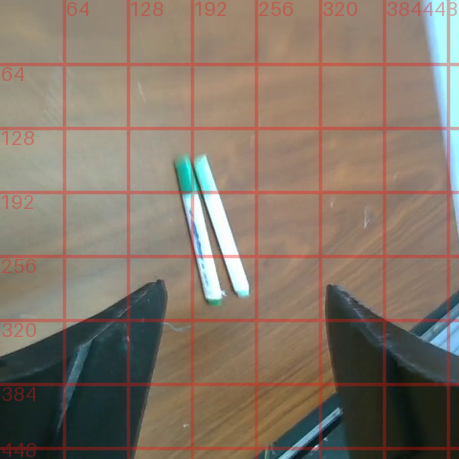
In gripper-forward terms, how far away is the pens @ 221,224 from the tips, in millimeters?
137mm

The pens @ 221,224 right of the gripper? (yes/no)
No

